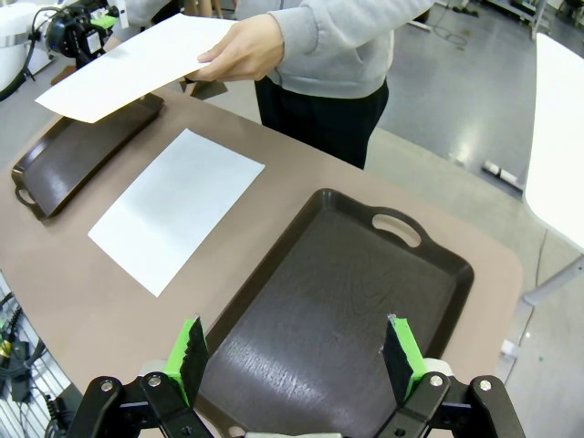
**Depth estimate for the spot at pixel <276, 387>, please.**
0.406 metres

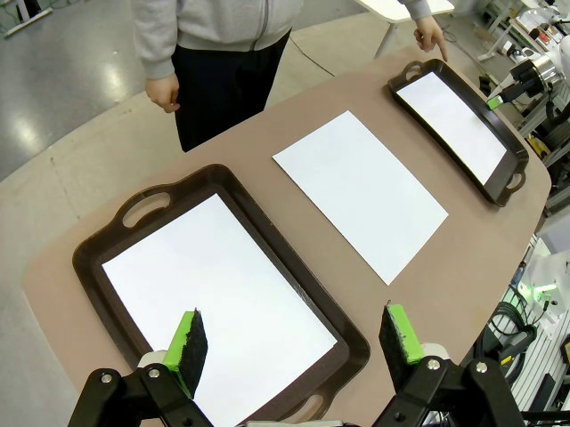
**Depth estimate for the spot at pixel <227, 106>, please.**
0.765 metres

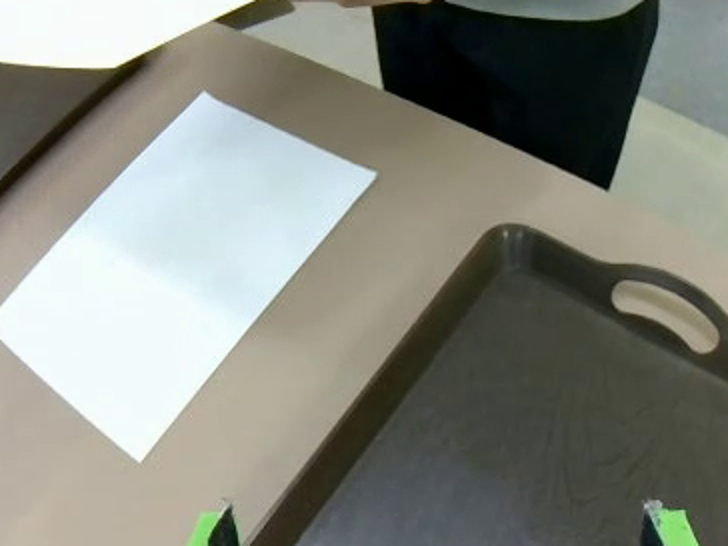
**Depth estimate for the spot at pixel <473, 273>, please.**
0.513 metres

